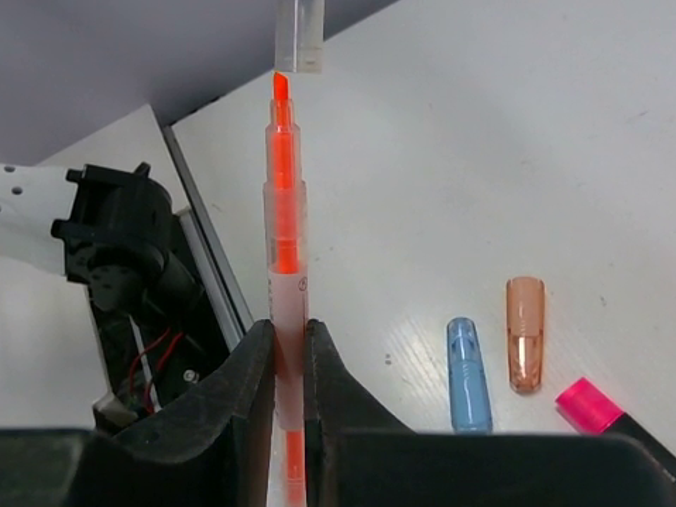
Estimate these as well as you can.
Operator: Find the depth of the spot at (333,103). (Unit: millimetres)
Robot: 591 millimetres from the camera.
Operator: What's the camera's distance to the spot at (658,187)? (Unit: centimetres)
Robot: The spot at (658,187) sits about 44.3 centimetres away.
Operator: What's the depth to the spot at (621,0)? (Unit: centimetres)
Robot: Around 56.6 centimetres.
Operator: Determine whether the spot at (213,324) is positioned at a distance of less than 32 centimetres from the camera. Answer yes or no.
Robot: no
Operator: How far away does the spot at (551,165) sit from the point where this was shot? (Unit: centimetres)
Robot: I'd say 47.9 centimetres.
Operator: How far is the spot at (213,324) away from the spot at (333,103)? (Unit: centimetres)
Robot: My estimate is 27.0 centimetres.
